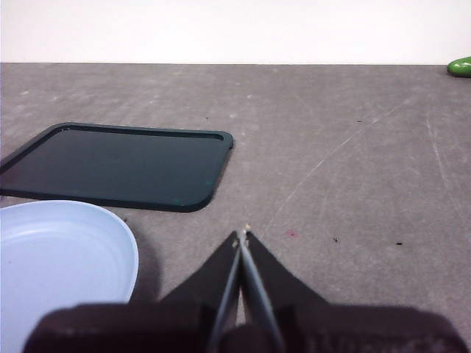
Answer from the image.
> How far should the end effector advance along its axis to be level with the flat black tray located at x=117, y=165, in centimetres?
26.7 centimetres
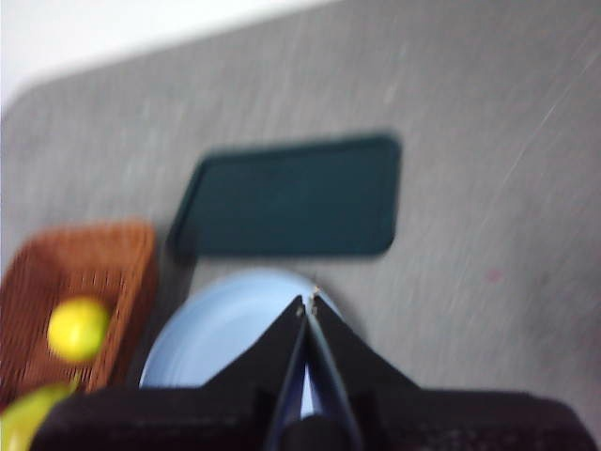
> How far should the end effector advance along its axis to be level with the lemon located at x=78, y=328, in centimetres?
25.0 centimetres
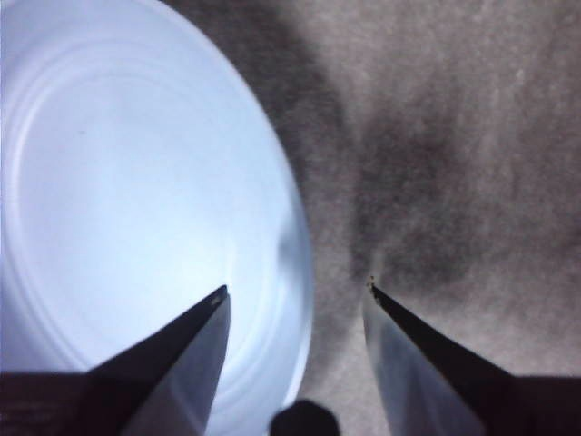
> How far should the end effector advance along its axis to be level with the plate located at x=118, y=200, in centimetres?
5.4 centimetres
